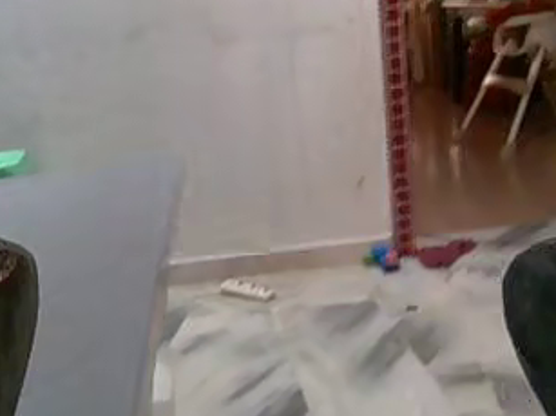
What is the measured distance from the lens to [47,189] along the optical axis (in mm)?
942

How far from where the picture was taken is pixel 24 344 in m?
0.09

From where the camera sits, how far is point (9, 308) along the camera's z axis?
85 mm

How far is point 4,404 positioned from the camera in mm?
84

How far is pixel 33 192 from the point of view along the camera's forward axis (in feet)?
3.05

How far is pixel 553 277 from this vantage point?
0.10m
